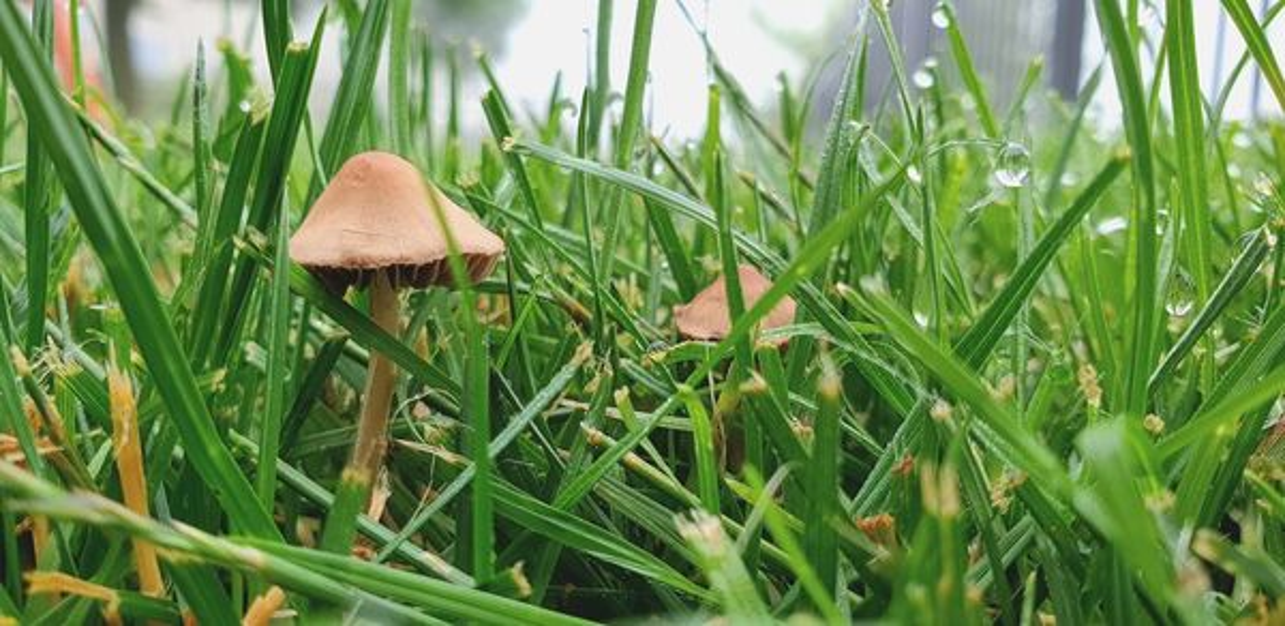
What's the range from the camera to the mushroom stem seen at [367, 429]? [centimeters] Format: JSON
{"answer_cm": 20.8}
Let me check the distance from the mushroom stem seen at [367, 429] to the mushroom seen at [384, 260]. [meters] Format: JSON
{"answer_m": 0.021}
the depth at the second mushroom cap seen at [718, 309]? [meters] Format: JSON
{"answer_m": 0.244}
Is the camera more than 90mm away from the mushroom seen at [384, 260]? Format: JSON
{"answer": true}
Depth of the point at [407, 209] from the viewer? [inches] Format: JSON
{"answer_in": 8.1}
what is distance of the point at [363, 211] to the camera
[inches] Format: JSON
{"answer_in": 8.1}
